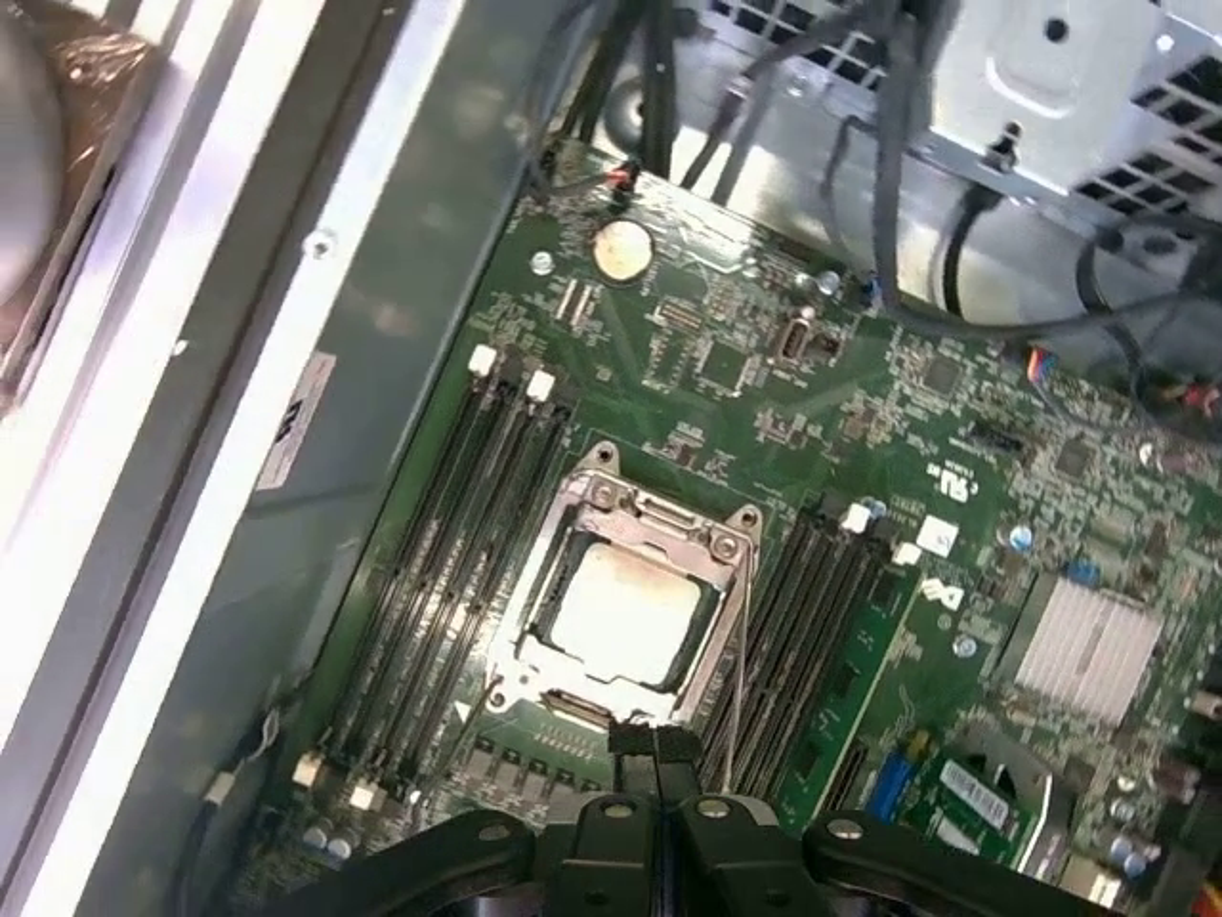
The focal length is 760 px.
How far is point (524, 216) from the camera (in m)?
0.26
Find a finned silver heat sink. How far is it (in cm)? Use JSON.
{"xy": [1087, 648], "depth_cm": 26.7}
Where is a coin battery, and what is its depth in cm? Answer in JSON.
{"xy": [619, 247], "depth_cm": 26.0}
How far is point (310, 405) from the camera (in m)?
0.16
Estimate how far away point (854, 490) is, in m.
0.27
